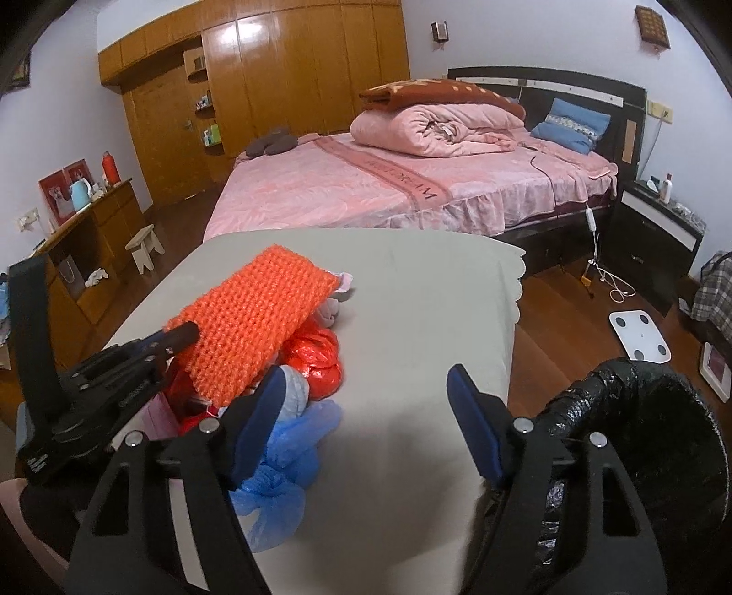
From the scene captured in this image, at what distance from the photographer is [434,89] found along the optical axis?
84.9 cm

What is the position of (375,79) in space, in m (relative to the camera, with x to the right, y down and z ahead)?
(0.100, -2.558, 2.517)

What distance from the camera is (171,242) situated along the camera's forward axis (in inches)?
77.14

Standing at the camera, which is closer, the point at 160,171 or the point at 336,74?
the point at 336,74

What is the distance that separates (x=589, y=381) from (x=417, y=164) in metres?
0.956

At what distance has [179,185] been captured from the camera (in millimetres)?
2848

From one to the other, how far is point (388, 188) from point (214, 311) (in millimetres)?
684

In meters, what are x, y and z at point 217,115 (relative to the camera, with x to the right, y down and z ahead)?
(-1.595, -1.982, 2.210)

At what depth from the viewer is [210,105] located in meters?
2.178

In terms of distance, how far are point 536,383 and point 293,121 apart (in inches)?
125.05

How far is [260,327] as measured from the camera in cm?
21.2

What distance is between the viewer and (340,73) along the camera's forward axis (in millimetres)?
2354

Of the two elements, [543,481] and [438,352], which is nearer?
[543,481]

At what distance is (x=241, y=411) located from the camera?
3.19 inches

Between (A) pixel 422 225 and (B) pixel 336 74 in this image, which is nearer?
(A) pixel 422 225

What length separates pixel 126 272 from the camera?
158.9 centimetres

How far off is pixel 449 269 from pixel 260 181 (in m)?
0.960
